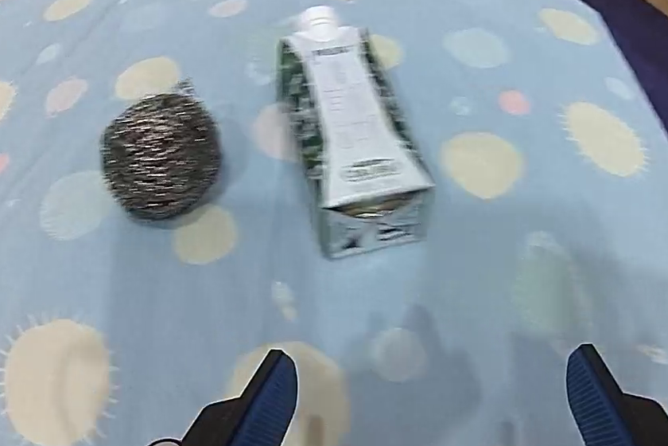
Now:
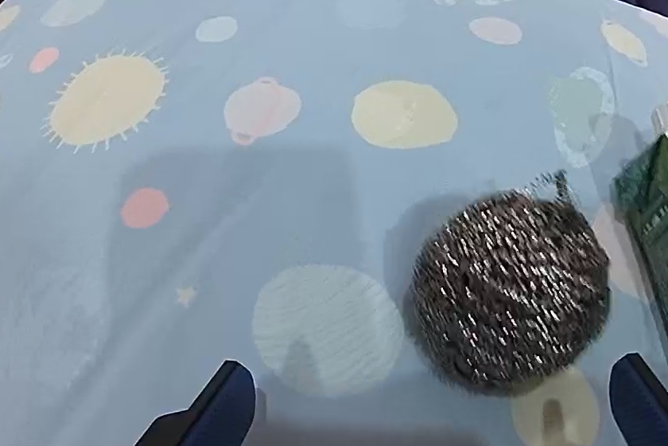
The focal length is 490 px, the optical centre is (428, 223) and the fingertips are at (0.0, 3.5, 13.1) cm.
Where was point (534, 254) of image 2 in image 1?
[149, 125]
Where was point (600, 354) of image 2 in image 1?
[236, 194]
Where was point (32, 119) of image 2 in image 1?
out of view
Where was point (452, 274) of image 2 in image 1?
[111, 147]
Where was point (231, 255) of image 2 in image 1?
[36, 177]
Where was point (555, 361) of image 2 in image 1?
[179, 194]
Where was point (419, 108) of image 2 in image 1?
[156, 73]
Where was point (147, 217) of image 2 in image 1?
out of view
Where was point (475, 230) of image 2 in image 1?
[123, 122]
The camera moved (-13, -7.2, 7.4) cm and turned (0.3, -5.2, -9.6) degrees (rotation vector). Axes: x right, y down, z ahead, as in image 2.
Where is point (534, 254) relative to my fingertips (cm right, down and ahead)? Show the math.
Same point in image 1: (149, 125)
Lens distortion: too large to triangulate
Estimated depth ≈ 13.0 cm
Right of the camera = (x - centre x) * depth / focal length = (534 - 428) * 13.0 / 490 = 2.8 cm
Down from the camera = (y - centre y) * depth / focal length = (254 - 223) * 13.0 / 490 = 0.8 cm
From the fingertips = (right, down, depth) - fingertips = (2.8, 0.8, 13.0) - (0.0, 3.5, 13.1) = (2.8, -2.7, -0.1) cm
Between the fingers? no
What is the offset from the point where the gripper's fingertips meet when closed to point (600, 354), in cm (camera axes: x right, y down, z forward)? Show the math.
Same point in image 1: (236, 194)
Lens distortion: too large to triangulate
Estimated depth ≈ 16.4 cm
Right of the camera ≈ 6.2 cm
Down from the camera ≈ 4.7 cm
From the fingertips = (right, down, depth) - fingertips = (6.2, 4.7, 16.4) - (0.0, 3.5, 13.1) = (6.2, 1.2, 3.3) cm
Between the fingers? no
